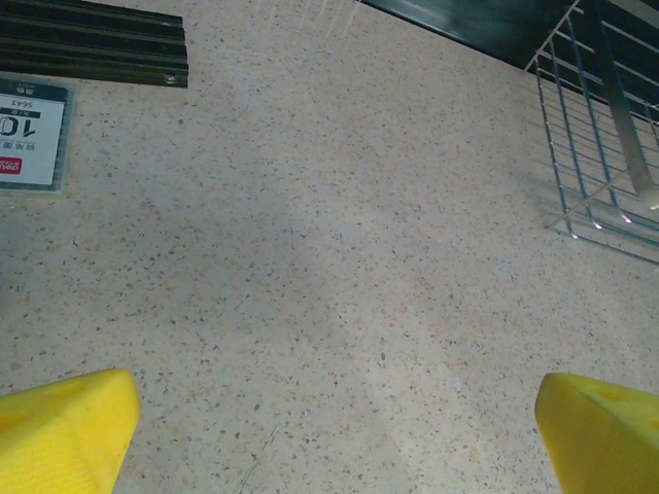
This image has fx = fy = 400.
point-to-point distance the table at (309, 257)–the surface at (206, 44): 21.5 cm
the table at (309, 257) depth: 29.8 cm
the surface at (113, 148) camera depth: 27.9 cm
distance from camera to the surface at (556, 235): 41.3 cm
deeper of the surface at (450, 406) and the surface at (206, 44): the surface at (206, 44)
